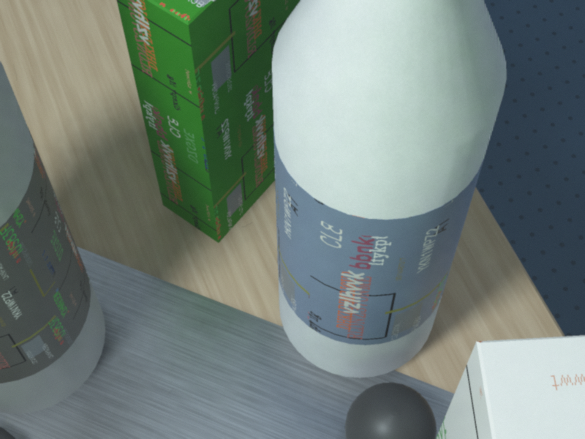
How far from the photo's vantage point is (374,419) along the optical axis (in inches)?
16.28

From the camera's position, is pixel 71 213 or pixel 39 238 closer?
pixel 39 238

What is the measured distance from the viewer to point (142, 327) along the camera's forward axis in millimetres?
475

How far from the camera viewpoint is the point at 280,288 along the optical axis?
17.59 inches

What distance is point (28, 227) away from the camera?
1.142ft

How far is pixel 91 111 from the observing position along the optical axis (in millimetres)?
542

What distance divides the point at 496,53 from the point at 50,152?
29.5 cm

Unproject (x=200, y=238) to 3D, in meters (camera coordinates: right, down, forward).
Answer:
(-0.047, 0.010, 0.503)

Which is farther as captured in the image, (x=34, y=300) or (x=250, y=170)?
(x=250, y=170)

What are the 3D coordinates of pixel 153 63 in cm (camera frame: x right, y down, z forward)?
(-5.6, -6.3, 39.7)

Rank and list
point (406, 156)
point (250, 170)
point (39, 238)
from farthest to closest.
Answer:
point (250, 170) > point (39, 238) > point (406, 156)

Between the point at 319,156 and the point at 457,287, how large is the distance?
0.650 feet

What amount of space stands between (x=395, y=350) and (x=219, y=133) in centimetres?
12.4

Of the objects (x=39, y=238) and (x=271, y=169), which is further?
(x=271, y=169)

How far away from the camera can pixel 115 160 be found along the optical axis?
0.526 m

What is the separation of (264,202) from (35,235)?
0.581 ft

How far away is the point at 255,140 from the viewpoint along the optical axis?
46.8 centimetres

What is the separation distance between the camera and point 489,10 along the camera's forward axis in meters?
1.363

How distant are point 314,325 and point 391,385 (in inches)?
1.66

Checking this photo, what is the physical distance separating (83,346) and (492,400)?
233mm

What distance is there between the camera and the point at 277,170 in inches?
14.14

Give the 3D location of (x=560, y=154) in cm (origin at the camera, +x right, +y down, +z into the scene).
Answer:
(33.9, -8.3, 124.5)

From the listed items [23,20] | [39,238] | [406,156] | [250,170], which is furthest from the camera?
[23,20]
